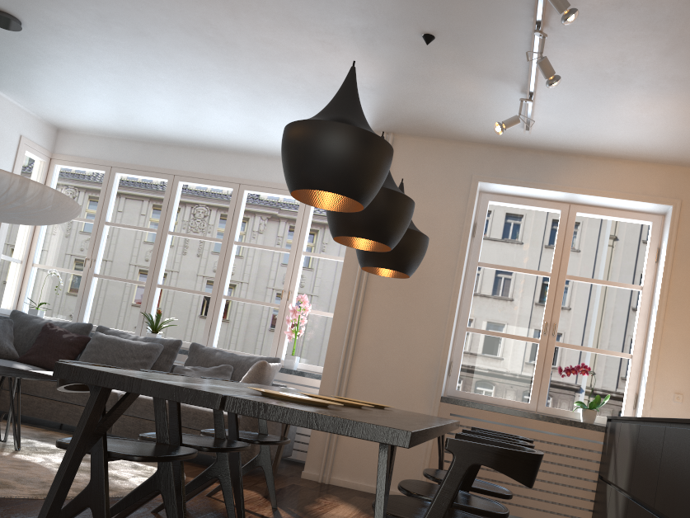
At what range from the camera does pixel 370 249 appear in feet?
11.5

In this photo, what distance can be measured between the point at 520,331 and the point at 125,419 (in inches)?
2047

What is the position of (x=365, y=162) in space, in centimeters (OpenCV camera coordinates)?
(7, -33, 256)

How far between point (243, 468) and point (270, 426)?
1.19 meters

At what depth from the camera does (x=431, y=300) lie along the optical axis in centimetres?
558

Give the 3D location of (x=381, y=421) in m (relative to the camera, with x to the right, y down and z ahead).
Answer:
(0.11, 0.49, 2.17)

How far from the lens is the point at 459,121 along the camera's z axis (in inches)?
212

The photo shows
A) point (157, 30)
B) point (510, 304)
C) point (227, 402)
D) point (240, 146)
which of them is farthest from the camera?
point (510, 304)

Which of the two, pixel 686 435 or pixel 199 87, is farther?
pixel 199 87

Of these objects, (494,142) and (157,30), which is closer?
(157,30)

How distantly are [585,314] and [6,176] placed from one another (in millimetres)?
53309

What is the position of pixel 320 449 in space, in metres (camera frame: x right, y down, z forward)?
(-0.19, 1.47, 5.52)

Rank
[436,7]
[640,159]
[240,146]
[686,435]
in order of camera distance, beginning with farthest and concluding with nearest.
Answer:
[240,146] → [640,159] → [436,7] → [686,435]

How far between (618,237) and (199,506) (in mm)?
52481

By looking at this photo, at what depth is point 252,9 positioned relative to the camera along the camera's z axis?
14.3 ft

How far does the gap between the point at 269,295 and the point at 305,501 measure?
5897 centimetres

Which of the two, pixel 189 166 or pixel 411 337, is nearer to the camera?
pixel 411 337

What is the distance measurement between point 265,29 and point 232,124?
6.38 feet

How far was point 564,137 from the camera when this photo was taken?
5.28m

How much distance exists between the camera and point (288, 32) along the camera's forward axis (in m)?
4.55

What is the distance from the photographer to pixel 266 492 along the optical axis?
14.3 ft

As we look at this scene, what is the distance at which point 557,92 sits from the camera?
4617 millimetres

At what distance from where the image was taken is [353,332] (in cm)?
562
